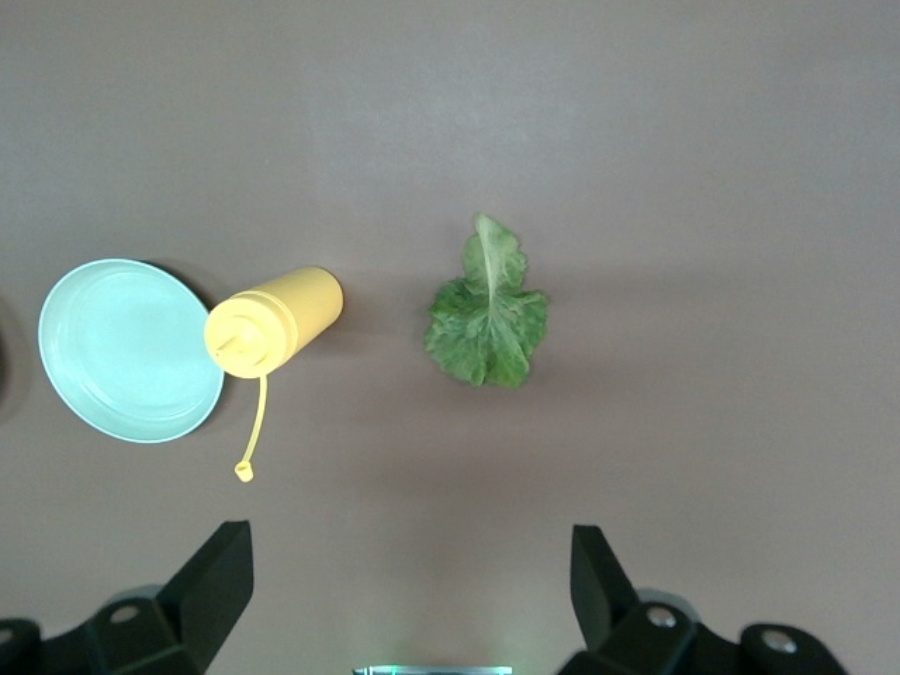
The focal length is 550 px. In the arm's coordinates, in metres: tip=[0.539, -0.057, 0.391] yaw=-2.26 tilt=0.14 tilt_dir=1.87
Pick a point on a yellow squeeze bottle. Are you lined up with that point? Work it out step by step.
Yellow squeeze bottle: at (263, 324)
Going straight down, the gripper lands at: (469, 309)
Offset right in the image ~ -0.143 m
Offset up in the image ~ 0.017 m, ignoring height (the point only appears below the landing spot because of the viewpoint)
Image right, in the arm's axes = (cos(yaw), sin(yaw)) = (cos(-2.26), sin(-2.26)) = (-0.636, -0.772)
Image up, in the arm's axes = (-sin(yaw), cos(yaw)) = (0.772, -0.636)
Move = offset right * image right + offset up * image up = -0.143 * (-0.636, -0.772) + 0.017 * (0.772, -0.636) = (0.104, 0.100) m
Goal = tip + move = (0.539, -0.057) + (0.104, 0.100) = (0.643, 0.043) m
Distance to move = sqrt(0.104**2 + 0.100**2) = 0.144 m
Lined up (within 0.02 m)? 0.144 >= 0.02, so no
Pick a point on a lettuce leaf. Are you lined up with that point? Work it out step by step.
Lettuce leaf: at (485, 331)
Going straight down, the gripper lands at: (469, 309)
Offset right in the image ~ 0.016 m
Offset up in the image ~ -0.021 m
Image right, in the arm's axes = (cos(yaw), sin(yaw)) = (cos(-2.26), sin(-2.26)) = (-0.636, -0.772)
Image up, in the arm's axes = (-sin(yaw), cos(yaw)) = (0.772, -0.636)
Move = offset right * image right + offset up * image up = 0.016 * (-0.636, -0.772) + (-0.021) * (0.772, -0.636) = (-0.026, 0.001) m
Goal = tip + move = (0.539, -0.057) + (-0.026, 0.001) = (0.513, -0.056) m
Distance to move = sqrt((-0.026)**2 + 0.001**2) = 0.026 m
Lined up (within 0.02 m)? 0.026 >= 0.02, so no
